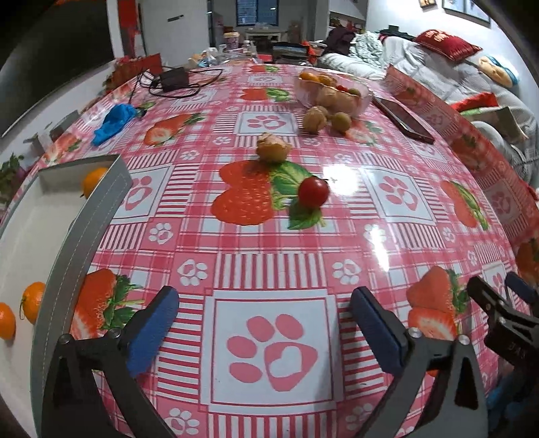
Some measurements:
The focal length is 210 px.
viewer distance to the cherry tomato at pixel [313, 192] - 0.139 m
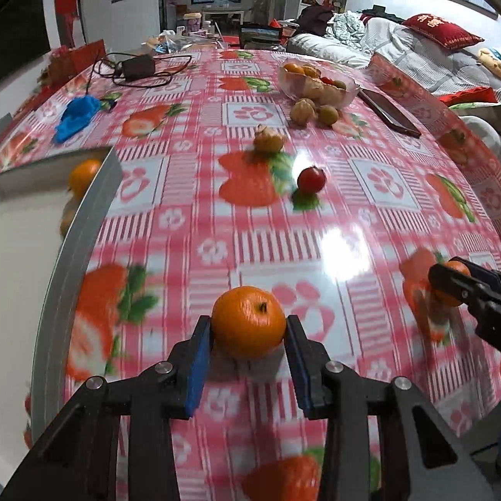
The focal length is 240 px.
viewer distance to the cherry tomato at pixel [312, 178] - 0.172 m
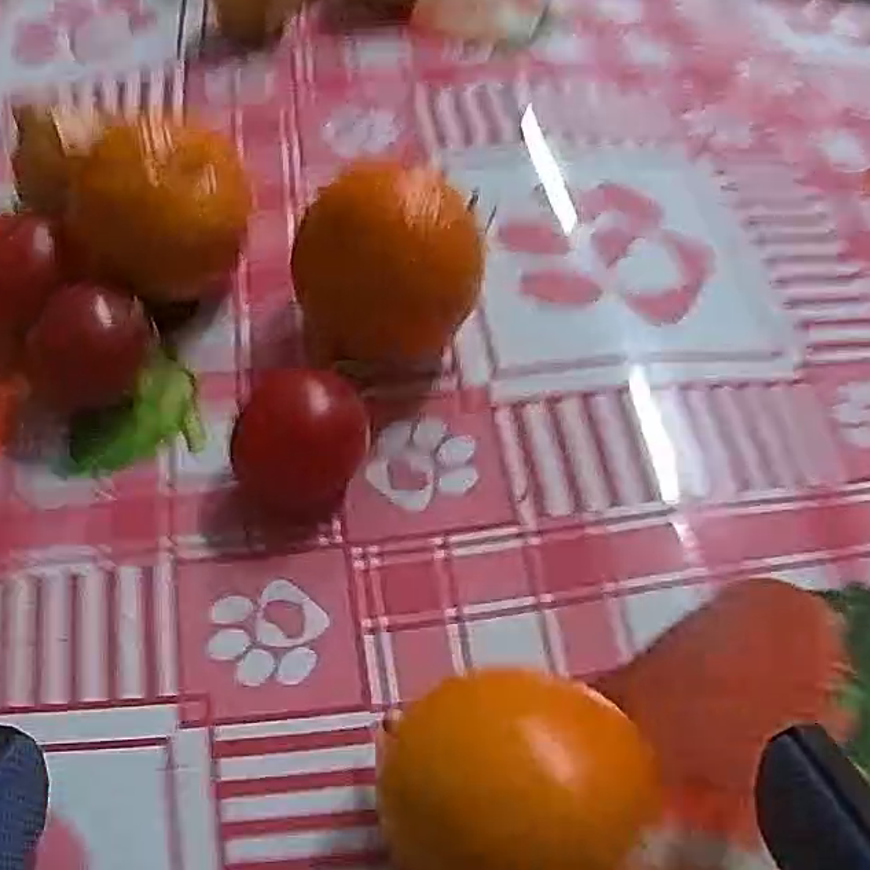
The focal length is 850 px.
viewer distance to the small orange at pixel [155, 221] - 0.142 m
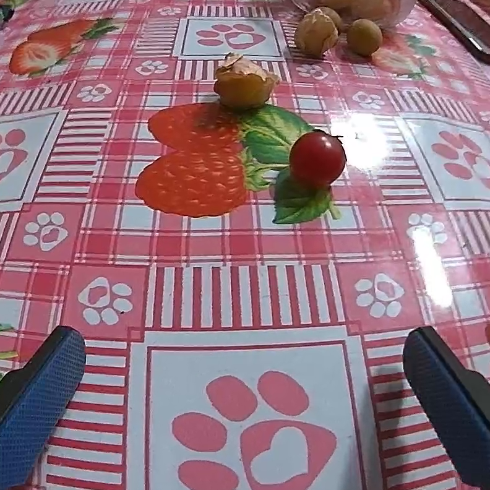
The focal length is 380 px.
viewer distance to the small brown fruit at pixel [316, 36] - 0.215 m
